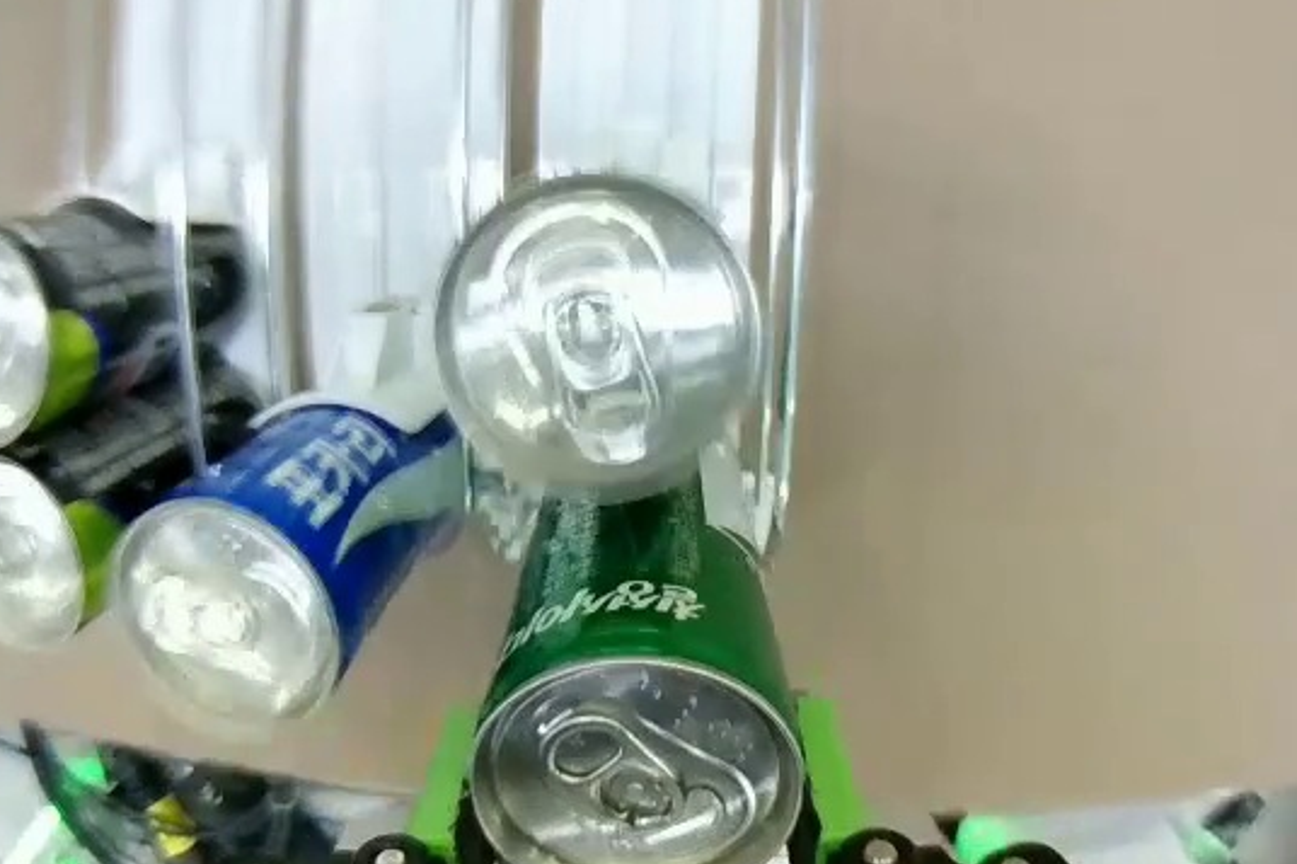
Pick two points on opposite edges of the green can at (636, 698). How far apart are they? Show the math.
Real size: about 4.1 cm
Opposite edges: (482, 720), (784, 679)
Size in the image = sqrt((784 - 482)^2 + (720 - 679)^2) = 305 px
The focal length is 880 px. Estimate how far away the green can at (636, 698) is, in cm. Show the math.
Depth = focal length * real size / size in the image = 880 * 4.1 / 305 = 11.8 cm
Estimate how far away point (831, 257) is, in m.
0.262
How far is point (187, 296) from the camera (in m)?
0.218
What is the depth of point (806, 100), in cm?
24.7
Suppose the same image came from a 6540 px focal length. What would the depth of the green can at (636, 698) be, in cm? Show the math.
Depth = focal length * real size / size in the image = 6540 * 4.1 / 305 = 87.9 cm
